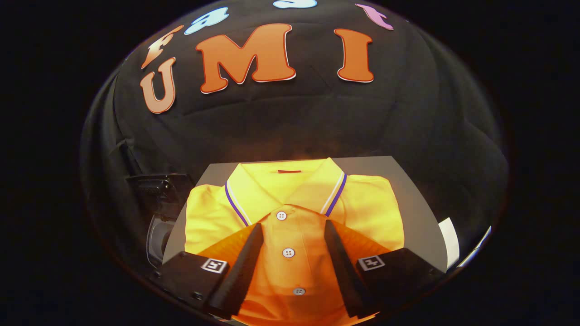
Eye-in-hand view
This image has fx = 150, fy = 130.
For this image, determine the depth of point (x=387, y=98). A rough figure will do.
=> 482 mm
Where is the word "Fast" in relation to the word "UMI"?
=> The word "Fast" is above the word "UMI".
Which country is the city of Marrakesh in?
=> Morocco
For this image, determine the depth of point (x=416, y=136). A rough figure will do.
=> 594 mm
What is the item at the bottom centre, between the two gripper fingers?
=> A yellow collared shirt
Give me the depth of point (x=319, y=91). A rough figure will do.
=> 488 mm
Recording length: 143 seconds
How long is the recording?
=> 143 seconds
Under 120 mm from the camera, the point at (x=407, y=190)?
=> No
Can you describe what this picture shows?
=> A wide-angle camera view shows a yellow collared shirt laid out on a grey surface, with two dark gripper fingers reaching in from below. Behind it is black fabric with colourful letters spelling "Fast UMI".
